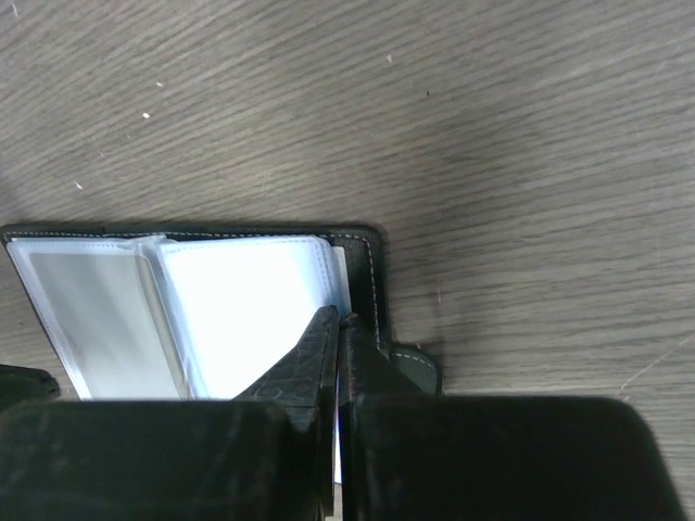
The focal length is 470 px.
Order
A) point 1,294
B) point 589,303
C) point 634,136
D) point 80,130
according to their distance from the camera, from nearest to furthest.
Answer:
point 634,136, point 589,303, point 80,130, point 1,294

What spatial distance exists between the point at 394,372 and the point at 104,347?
0.465 feet

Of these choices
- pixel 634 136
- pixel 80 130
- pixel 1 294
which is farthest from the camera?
pixel 1 294

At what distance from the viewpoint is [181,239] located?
0.519 feet

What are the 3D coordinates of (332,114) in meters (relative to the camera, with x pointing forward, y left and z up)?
(0.124, 0.004, 0.039)

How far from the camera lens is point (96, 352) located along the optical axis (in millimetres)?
190

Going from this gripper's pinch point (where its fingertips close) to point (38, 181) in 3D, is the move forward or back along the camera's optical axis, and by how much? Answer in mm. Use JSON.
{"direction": "forward", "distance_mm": 24}

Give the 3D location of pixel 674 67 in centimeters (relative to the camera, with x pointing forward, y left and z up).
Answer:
(9.6, -6.7, 4.0)

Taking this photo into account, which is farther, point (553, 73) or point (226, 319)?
point (226, 319)

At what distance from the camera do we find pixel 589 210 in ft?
0.371

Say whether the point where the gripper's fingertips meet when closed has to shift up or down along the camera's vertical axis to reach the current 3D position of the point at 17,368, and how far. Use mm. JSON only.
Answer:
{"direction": "down", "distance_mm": 22}

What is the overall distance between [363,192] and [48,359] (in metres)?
0.188

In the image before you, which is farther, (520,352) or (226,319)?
(226,319)

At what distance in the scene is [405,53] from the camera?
0.112m

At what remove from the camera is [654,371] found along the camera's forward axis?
125 millimetres

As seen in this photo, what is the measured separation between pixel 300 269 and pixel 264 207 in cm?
2.2

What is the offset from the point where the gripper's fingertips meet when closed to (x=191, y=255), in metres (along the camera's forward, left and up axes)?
(0.005, 0.048, 0.022)

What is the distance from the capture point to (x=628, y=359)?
12.7cm

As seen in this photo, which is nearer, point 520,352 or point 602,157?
point 602,157

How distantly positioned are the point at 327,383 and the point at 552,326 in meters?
0.073

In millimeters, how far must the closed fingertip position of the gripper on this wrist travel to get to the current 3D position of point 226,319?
41

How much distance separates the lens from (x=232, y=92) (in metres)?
0.131

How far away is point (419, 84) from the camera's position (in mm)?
114

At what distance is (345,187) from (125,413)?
0.105 meters

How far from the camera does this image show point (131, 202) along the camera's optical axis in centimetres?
16.1

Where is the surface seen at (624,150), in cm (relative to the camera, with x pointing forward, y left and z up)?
(10.5, -6.2, 2.5)

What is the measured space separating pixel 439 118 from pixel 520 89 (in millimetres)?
19
